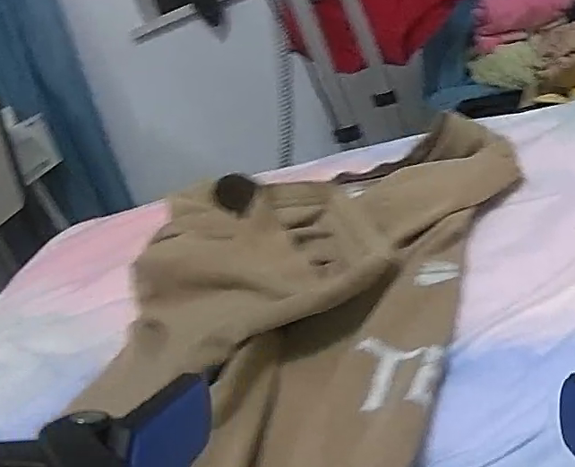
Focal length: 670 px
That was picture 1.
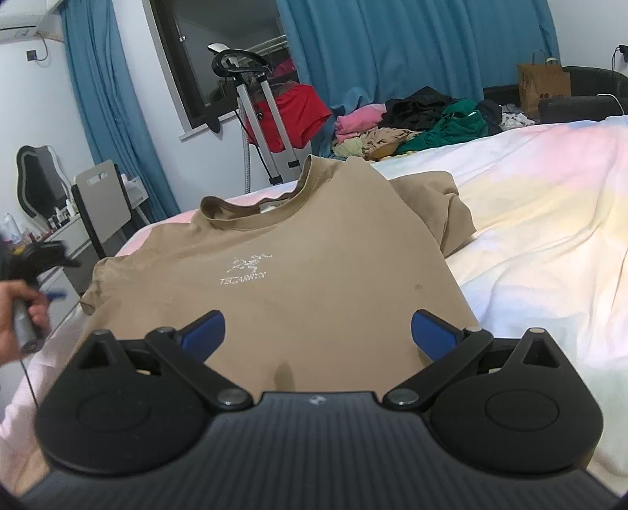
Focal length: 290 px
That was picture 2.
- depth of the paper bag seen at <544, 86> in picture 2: 0.915 m
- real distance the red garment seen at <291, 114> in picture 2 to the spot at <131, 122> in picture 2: 1.148 m
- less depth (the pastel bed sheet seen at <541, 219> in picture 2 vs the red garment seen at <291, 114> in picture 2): the pastel bed sheet
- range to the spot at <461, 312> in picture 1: 0.373 m
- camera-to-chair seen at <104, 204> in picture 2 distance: 1.128 m
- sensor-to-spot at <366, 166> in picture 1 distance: 0.644 m
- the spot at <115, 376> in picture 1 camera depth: 0.432 m
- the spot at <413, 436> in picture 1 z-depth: 0.281 m
